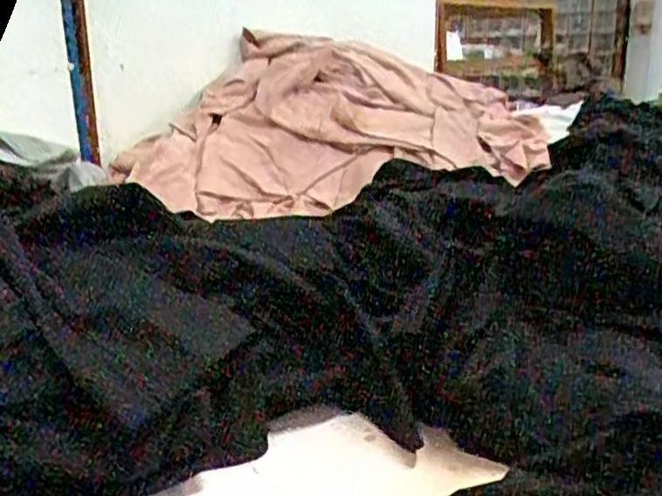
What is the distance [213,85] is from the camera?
1416 millimetres

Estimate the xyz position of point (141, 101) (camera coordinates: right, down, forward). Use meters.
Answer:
(-0.363, -0.280, 1.335)

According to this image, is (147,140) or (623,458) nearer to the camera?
(623,458)

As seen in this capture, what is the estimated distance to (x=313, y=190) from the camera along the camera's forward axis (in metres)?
1.29

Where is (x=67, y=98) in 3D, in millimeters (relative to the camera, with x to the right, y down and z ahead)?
(-476, -271, 1259)

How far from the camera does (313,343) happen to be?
0.70m

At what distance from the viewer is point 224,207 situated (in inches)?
50.70

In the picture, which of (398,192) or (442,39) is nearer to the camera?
(398,192)

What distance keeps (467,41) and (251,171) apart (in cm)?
115.0

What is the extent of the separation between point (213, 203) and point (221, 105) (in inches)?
9.77

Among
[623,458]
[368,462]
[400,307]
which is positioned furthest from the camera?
[400,307]

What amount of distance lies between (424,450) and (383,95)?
0.98 metres

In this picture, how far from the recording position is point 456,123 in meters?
1.52

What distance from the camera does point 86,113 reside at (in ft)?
4.35

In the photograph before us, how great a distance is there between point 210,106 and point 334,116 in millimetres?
251

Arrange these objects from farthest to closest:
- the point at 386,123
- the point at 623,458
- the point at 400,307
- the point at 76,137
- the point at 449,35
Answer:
the point at 449,35 → the point at 386,123 → the point at 76,137 → the point at 400,307 → the point at 623,458

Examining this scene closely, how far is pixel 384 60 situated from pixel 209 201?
48.5 centimetres

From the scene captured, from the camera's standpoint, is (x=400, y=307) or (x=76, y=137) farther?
(x=76, y=137)

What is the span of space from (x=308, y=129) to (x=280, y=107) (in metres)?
0.08

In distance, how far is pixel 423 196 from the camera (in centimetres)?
125.1

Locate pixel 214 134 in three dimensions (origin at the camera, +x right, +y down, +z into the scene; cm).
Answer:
(-22.5, -22.0, 134.2)

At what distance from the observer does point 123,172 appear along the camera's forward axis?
1342 mm

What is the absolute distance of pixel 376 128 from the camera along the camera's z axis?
4.546 ft
